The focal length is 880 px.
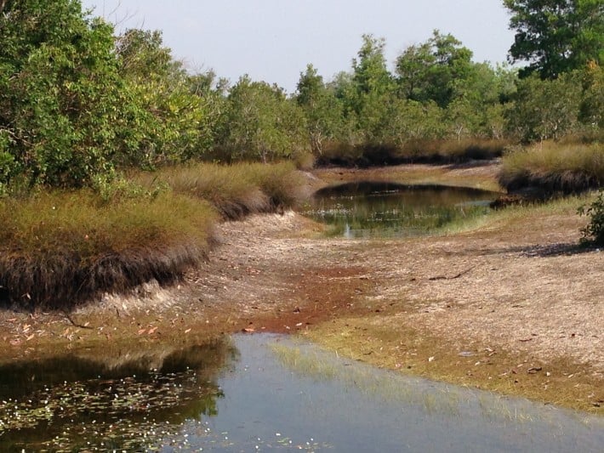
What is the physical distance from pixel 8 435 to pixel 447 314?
9483 millimetres

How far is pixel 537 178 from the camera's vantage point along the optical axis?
44.0 metres

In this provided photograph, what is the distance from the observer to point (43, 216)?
19.3 metres

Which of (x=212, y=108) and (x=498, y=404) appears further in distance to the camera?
(x=212, y=108)

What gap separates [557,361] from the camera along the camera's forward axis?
14.5 m

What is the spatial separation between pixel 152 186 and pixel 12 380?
1043 centimetres

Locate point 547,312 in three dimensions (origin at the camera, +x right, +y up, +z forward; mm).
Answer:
(4783, -1674, 17125)

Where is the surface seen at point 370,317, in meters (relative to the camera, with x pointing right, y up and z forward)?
(1.53, -2.04, 19.66)

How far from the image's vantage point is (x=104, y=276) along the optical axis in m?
19.3

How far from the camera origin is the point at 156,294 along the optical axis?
798 inches

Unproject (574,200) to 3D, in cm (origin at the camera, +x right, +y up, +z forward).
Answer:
(1138, 110, 3669)

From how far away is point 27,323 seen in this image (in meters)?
18.8

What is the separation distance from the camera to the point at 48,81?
19281 mm

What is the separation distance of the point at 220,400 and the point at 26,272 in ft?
20.8

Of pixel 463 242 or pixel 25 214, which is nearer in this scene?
pixel 25 214

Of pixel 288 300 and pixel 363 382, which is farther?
pixel 288 300

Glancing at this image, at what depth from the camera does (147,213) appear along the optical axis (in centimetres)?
2078

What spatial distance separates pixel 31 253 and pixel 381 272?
32.9 feet

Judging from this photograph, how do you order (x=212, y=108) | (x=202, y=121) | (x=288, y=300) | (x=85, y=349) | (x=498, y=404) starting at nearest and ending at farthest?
(x=498, y=404) < (x=85, y=349) < (x=288, y=300) < (x=202, y=121) < (x=212, y=108)

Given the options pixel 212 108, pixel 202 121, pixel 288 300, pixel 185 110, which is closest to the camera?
pixel 288 300

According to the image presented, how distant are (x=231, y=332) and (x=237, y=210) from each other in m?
13.4

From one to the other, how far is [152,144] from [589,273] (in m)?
12.0

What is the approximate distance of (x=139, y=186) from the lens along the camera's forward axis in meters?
22.9
